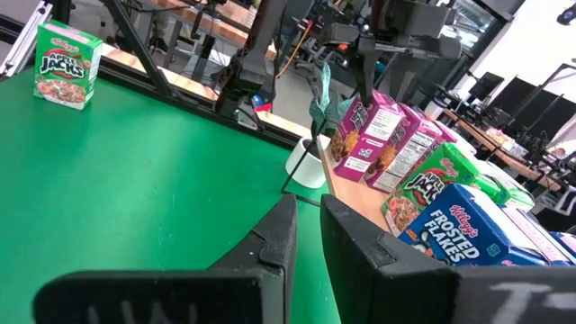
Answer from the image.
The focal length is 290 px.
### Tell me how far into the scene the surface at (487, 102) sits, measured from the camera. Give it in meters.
About 3.803 meters from the camera.

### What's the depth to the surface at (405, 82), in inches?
Maybe 15.9 inches.

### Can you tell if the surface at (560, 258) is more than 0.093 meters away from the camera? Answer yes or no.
yes

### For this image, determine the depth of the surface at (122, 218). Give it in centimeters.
Depth: 38.2 centimeters.

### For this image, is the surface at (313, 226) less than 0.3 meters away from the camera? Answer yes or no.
no

